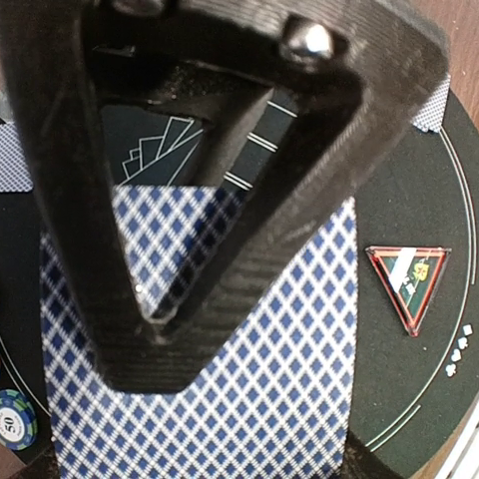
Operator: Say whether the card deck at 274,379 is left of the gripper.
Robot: nope
